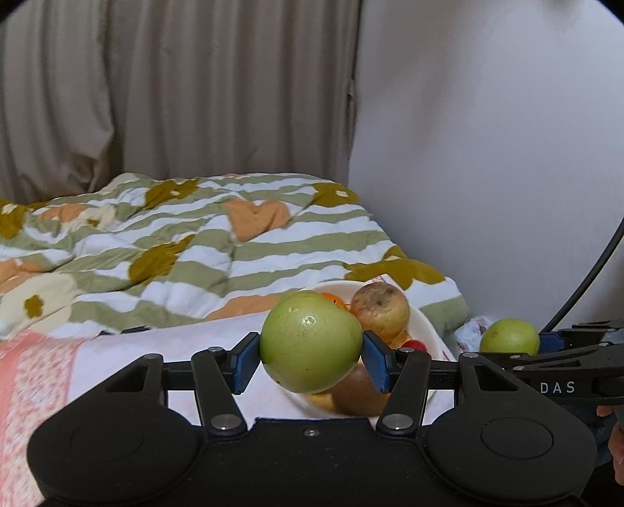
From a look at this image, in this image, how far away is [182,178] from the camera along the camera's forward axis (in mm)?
1258

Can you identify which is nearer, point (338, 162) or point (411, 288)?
point (411, 288)

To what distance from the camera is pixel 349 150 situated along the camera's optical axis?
4.256 feet

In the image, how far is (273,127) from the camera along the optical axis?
124.4 centimetres

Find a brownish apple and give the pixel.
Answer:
(380, 310)

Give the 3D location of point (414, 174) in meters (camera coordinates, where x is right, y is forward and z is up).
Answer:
(0.355, 0.932, 0.340)

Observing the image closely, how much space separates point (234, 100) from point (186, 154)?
337 mm

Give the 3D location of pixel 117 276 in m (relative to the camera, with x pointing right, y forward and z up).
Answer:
(-0.491, 0.619, -0.011)

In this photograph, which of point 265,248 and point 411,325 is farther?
point 265,248

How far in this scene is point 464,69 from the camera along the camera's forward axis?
59.8 centimetres

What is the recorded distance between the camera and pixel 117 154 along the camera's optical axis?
1.016 metres

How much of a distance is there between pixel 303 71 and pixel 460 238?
39.33 inches

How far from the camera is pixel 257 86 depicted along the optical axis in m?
1.084

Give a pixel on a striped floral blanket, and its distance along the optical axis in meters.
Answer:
(187, 250), 0.686 meters

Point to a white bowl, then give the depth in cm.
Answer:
[425, 324], 33.7 cm

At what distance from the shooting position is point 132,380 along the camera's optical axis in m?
0.083

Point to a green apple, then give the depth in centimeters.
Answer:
(311, 341), 12.4 centimeters

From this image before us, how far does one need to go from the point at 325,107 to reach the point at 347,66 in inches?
9.31

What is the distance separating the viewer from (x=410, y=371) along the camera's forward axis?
88 millimetres

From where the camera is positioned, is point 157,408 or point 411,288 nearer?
point 157,408

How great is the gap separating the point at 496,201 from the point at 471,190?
9.3 centimetres
